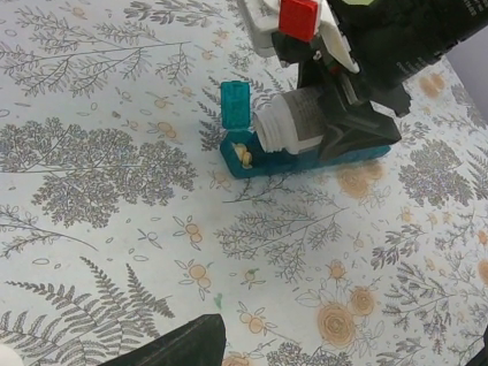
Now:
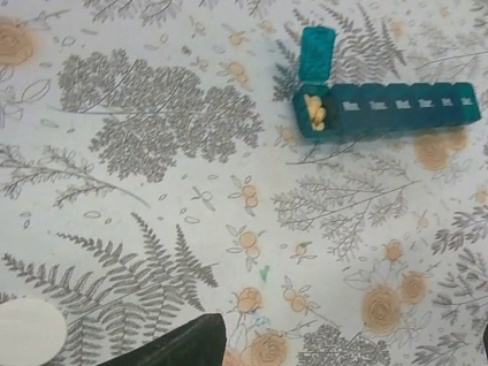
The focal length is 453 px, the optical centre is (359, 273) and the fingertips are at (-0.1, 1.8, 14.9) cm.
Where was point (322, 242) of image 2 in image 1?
[269, 267]
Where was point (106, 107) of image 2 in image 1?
[45, 166]
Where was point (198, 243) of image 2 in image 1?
[149, 279]
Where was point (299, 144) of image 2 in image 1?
[233, 185]
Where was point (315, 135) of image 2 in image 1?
[246, 174]
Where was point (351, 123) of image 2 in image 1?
[277, 162]
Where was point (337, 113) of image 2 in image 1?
[262, 155]
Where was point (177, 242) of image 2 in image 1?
[129, 279]
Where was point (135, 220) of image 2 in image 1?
[84, 263]
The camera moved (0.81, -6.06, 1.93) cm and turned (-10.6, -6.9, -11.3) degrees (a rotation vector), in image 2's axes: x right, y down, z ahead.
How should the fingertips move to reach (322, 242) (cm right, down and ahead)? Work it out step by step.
Same point in image 1: (269, 267)
Lens distortion: small
With the camera's turn undone = (269, 267) rotated by (10.6, 6.9, 11.3) degrees = (334, 171)
Shift in y = 171 - 242 = -71 px
Pixels from centre = 171 - 273 = -102 px
Depth = (focal length * move down - pixels from centre * move ahead) / shift = (453 * (-6.06) - (-102) * 1.93) / (-71) = (-2745.18 - (-196.86)) / (-71) = -2548.32 / (-71) = 35.9 cm
Right of the camera = (x - centre x) * depth / focal length = (322 - 359) * 35.9 / 453 = -2.9 cm
Down from the camera = (y - centre y) * depth / focal length = (242 - 273) * 35.9 / 453 = -2.5 cm
From the fingertips = (right, down, depth) - fingertips = (-2.9, -2.5, 35.9) - (-0.1, 1.8, 14.9) = (-2.8, -4.3, 21.0) cm
If I closed now, would that point be between the fingertips? no
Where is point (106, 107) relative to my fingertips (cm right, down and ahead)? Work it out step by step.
Same point in image 1: (45, 166)
Lens distortion: small
With the camera's turn undone = (45, 166) rotated by (10.6, 6.9, 11.3) degrees = (135, 28)
Shift in y = 28 - 107 = -79 px
Pixels from centre = 28 - 273 = -245 px
Depth = (focal length * move down - pixels from centre * move ahead) / shift = (453 * (-6.06) - (-245) * 1.93) / (-79) = (-2745.18 - (-472.85)) / (-79) = -2272.33 / (-79) = 28.8 cm
Right of the camera ~ -16.3 cm
Down from the camera ~ -10.7 cm
From the fingertips = (right, down, depth) - fingertips = (-16.3, -10.7, 28.8) - (-0.1, 1.8, 14.9) = (-16.2, -12.5, 13.9) cm
If I closed now, would that point be between the fingertips? no
